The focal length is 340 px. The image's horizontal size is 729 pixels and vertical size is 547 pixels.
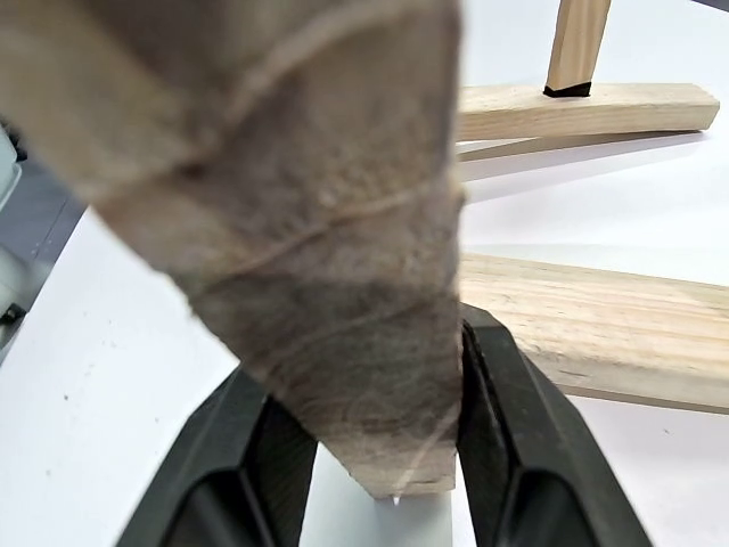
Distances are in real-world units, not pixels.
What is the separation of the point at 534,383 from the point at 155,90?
68 millimetres

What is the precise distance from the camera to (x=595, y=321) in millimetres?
114

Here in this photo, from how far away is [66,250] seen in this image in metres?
0.19

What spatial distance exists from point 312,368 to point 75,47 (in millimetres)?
48

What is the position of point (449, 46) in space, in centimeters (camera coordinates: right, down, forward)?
(0.8, -2.5, 3.5)

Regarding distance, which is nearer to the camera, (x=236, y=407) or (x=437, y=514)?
(x=236, y=407)

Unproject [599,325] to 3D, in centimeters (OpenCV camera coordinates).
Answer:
(7.4, 1.1, 11.3)

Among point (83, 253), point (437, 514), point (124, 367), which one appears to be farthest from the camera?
point (83, 253)

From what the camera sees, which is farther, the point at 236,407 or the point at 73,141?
the point at 236,407

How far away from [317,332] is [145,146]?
1.26 inches

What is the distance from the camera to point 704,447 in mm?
102

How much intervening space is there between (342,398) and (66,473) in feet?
0.39

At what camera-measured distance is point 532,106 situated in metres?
0.21

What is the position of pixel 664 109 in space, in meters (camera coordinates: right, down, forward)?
(0.179, -0.112, 0.211)

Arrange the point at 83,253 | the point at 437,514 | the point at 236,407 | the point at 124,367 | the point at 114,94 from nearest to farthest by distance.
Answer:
1. the point at 114,94
2. the point at 236,407
3. the point at 437,514
4. the point at 124,367
5. the point at 83,253

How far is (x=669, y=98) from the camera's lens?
0.694 feet

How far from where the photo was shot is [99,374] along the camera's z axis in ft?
0.46

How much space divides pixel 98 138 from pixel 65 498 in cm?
13.1

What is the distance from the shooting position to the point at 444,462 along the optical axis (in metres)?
0.08

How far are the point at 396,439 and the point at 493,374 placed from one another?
26 mm

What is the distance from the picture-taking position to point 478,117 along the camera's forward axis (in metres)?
0.21

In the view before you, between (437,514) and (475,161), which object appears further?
(475,161)

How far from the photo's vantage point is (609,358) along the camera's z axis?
106 millimetres
